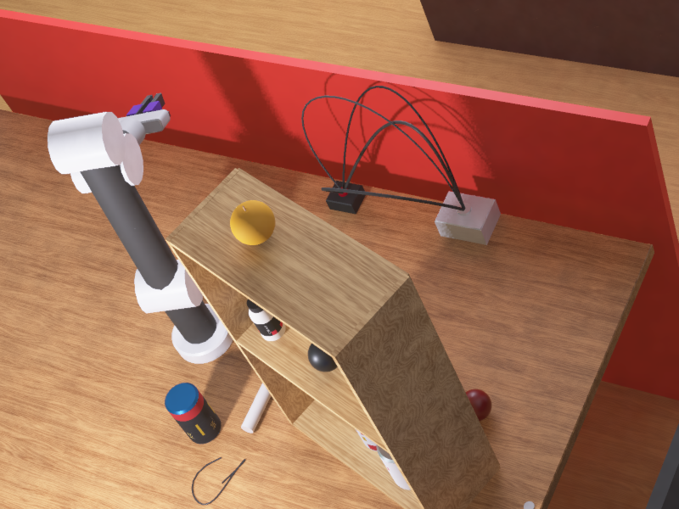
Taking depth into account, what's the distance between the can at column 193, row 413 and the bottle at column 266, row 322, in meters? Number only.
0.34

Hey, which is nearer the camera, point column 399, row 449 or the can at column 193, row 413?
point column 399, row 449

Tell me the distance from the viewpoint to the bottle at column 266, row 322. I need it in meters. Number only.
2.48

please estimate depth for point column 586, row 251
I need it in meters. Number only.
2.80

What's the length of the vector from point column 2, row 475 to point column 550, row 154, in meters? Number only.
1.20

